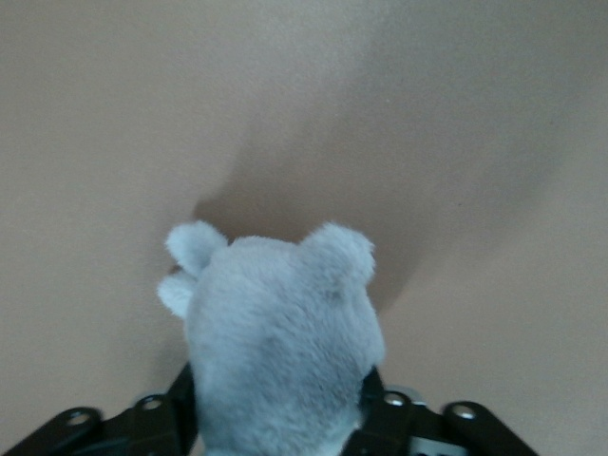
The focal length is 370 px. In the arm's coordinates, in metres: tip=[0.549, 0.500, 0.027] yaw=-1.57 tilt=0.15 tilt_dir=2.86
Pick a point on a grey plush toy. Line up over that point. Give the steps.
Grey plush toy: at (280, 347)
Where the gripper would land: (285, 337)
Error right in the picture: about 0.004 m
Error up in the picture: about 0.035 m (measured in the arm's xy plane; from this camera angle, the point appears below the landing spot)
Picture right, in the arm's axes = (cos(yaw), sin(yaw)) = (cos(-1.57), sin(-1.57)) = (0.001, -1.000)
Picture up, in the arm's axes = (-sin(yaw), cos(yaw)) = (1.000, 0.001)
Move = error right * picture right + error up * picture up = 0.004 * (0.001, -1.000) + 0.035 * (1.000, 0.001) = (0.035, -0.004) m
Goal = tip + move = (0.549, 0.500) + (0.035, -0.004) = (0.584, 0.496) m
Length of the move = sqrt(0.035^2 + (-0.004)^2) = 0.035 m
Lined up already (within 0.02 m)? 0.035 >= 0.02, so no
